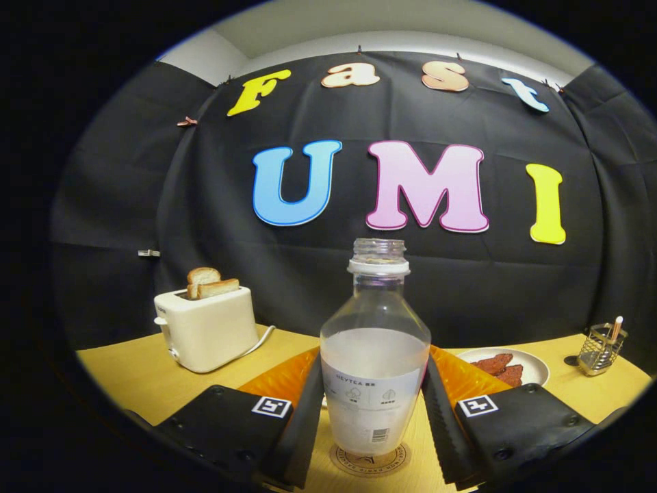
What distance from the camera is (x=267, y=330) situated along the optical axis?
0.54 metres

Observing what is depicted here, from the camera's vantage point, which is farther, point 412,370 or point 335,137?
point 335,137

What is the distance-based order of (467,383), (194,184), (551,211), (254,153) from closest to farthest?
(467,383)
(551,211)
(254,153)
(194,184)

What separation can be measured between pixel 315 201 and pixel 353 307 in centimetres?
56.9

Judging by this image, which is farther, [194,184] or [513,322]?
[194,184]

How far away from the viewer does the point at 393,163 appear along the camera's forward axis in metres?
0.57

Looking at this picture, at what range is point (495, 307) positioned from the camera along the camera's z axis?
46.0 centimetres

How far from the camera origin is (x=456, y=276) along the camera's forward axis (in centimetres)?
50.3

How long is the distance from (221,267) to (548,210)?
1112 mm

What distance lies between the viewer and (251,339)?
0.46 metres

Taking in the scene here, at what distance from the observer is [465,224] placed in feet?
1.64

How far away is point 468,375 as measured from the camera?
79 mm

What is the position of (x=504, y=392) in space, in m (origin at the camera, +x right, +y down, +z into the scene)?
(0.067, 0.070, 0.050)

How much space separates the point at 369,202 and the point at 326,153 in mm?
235

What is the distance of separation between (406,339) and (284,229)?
61.9 centimetres

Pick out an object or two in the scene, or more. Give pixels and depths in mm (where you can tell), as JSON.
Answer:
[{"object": "wooden table", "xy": [132, 383]}, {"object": "wire holder", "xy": [601, 349]}, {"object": "orange mat", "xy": [282, 376], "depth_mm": 99}, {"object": "white toaster", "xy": [207, 332], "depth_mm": 342}, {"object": "round brown coaster", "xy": [371, 461]}, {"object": "clear plastic bottle", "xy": [375, 356]}]

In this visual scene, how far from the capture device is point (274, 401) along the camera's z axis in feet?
0.23

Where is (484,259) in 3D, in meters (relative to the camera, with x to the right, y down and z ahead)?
(0.399, 0.037, 0.479)
